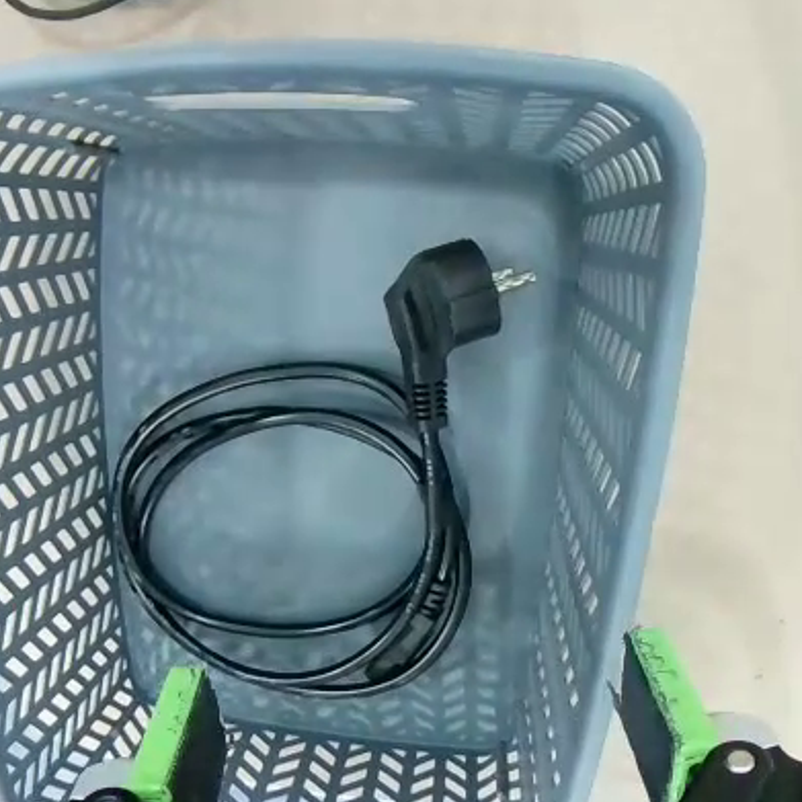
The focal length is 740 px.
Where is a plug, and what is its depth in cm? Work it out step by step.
Pixel: (444, 304)
Edges: (386, 292), (466, 342)
Size in the image = √((466 − 386)² + (342 − 292)²) = 94 px
Physical size ≈ 3.4 cm
Distance from the camera = focal length × physical size ÷ size in the image = 740 × 3.4 ÷ 94 = 26.8 cm
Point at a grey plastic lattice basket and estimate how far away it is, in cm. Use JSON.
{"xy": [119, 228], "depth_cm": 28.9}
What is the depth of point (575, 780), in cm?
20.6
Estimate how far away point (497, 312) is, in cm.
25.4
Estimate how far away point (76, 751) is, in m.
0.30
